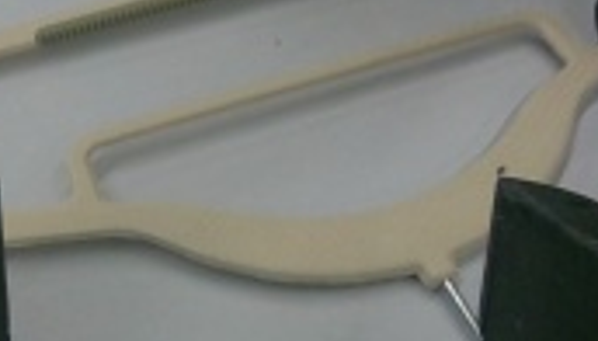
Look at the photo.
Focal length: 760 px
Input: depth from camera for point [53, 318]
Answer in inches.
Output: Around 7.1 in.
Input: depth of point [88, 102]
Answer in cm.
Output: Point [88, 102] sits about 23.0 cm away.
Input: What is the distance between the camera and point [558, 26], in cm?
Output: Somewhere near 26.4 cm.
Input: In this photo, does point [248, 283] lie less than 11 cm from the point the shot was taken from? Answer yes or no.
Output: no
